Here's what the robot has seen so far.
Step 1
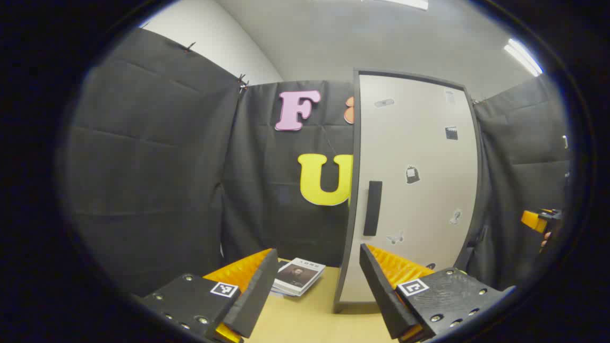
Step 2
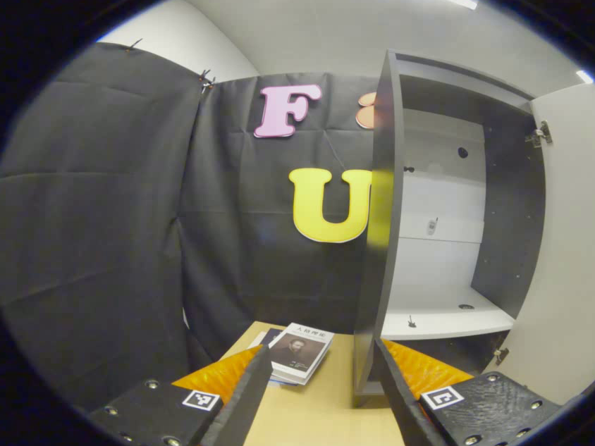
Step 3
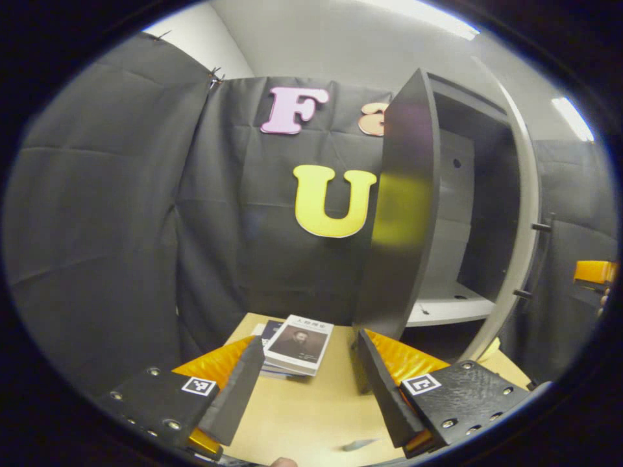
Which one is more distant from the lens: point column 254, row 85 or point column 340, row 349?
point column 254, row 85
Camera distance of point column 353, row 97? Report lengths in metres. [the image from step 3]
0.896
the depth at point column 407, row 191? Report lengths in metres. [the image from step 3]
0.443
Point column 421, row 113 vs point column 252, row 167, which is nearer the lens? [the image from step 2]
point column 421, row 113
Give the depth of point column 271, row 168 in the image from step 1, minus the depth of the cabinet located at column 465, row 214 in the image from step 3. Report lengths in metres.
0.438
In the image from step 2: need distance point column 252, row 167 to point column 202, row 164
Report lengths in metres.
0.255
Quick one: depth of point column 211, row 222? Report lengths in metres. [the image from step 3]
0.850
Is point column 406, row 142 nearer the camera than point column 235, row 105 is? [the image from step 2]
Yes.
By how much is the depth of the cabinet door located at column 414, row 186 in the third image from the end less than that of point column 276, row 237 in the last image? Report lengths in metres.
0.501
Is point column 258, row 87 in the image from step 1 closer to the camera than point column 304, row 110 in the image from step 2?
No.
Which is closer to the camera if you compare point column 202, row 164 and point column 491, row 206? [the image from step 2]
point column 491, row 206
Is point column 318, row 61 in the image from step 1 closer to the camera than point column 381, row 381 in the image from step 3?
No.
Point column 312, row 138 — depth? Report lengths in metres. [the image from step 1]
1.072
